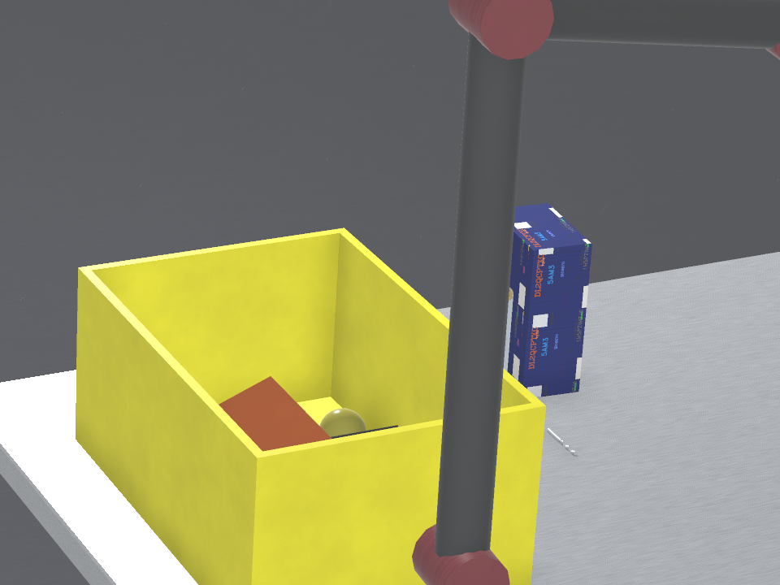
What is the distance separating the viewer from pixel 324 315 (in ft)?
9.785

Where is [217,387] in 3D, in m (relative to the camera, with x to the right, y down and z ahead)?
(-0.157, 0.087, 2.961)

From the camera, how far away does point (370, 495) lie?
8.577 feet

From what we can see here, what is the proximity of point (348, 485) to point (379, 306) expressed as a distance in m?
0.333

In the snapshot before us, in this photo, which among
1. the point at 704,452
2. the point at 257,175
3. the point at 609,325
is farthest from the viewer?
the point at 257,175

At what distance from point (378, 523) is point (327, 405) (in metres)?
0.388

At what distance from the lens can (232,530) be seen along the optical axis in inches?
102.98

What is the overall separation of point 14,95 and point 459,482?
11.369 ft

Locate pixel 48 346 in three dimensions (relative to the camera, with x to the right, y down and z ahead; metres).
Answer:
(-0.511, 0.081, 4.853)

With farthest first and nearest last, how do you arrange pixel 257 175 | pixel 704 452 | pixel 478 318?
pixel 257 175
pixel 704 452
pixel 478 318

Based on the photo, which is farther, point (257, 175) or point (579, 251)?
point (257, 175)

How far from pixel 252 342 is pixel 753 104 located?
3093 millimetres

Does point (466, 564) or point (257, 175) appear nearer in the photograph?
point (466, 564)

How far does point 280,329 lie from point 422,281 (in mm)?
2179

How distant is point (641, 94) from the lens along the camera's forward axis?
593.6 centimetres

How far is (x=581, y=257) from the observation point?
9.857ft

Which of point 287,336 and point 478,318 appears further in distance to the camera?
point 287,336

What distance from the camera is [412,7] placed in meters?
6.289

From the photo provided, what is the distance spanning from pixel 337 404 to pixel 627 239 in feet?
7.793

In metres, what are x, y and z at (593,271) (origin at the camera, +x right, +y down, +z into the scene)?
(0.327, -0.033, 5.211)

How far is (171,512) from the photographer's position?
273.3 cm

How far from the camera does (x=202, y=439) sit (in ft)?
8.681

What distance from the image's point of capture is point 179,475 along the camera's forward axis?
106.44 inches
